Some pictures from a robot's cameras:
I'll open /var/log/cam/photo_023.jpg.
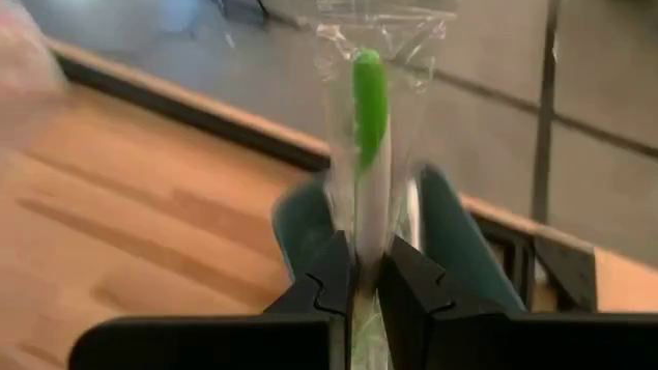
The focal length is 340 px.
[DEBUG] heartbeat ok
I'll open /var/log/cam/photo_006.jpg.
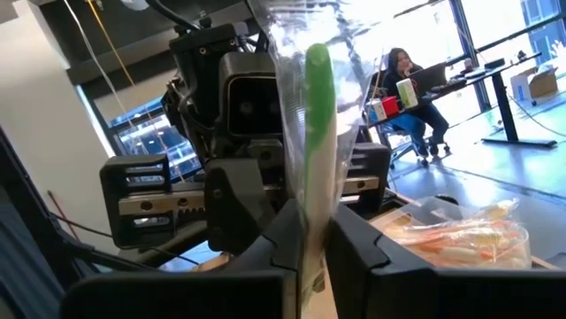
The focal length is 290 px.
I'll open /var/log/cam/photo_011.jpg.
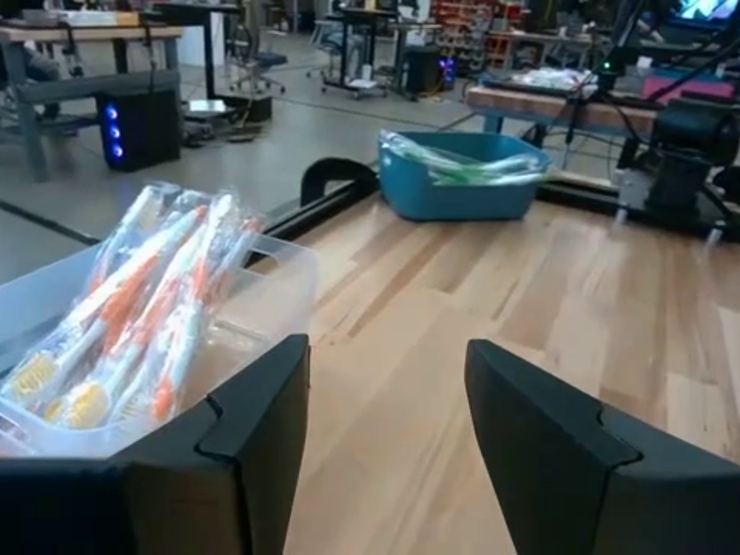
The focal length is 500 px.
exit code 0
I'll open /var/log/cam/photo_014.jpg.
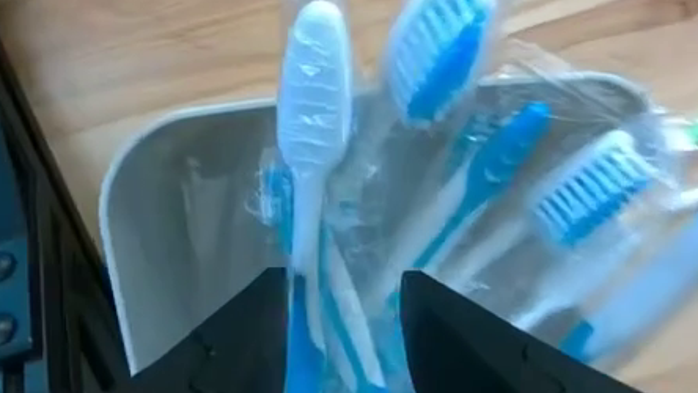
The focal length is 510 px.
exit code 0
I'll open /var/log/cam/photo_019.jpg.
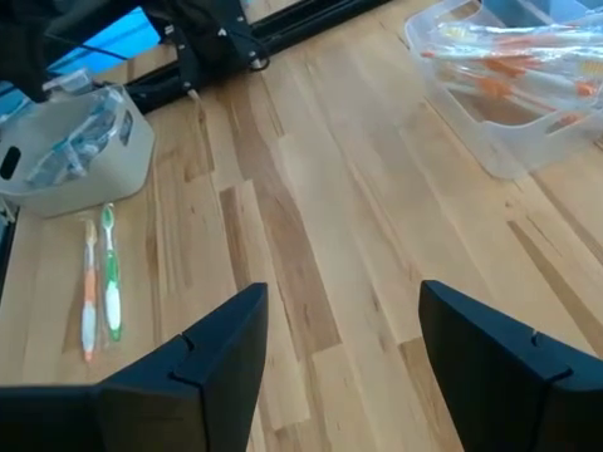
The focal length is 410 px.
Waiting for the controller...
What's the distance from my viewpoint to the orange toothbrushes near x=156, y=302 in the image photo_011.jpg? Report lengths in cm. 27.2 centimeters
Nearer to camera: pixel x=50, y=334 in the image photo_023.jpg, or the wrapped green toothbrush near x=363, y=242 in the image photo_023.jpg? the wrapped green toothbrush near x=363, y=242 in the image photo_023.jpg
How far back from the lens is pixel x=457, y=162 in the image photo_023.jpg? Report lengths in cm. 152.0 centimeters
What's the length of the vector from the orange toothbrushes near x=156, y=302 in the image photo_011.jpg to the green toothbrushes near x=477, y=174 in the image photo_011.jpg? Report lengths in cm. 45.9 centimeters
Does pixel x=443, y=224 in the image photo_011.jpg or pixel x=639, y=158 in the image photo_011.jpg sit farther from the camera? pixel x=639, y=158 in the image photo_011.jpg
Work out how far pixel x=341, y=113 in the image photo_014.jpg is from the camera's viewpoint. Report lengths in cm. 10.0 centimeters
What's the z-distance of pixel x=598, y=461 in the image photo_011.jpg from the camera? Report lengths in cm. 6.0 centimeters
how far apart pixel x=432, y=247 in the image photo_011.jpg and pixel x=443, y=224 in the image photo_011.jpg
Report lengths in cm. 7.3 centimeters
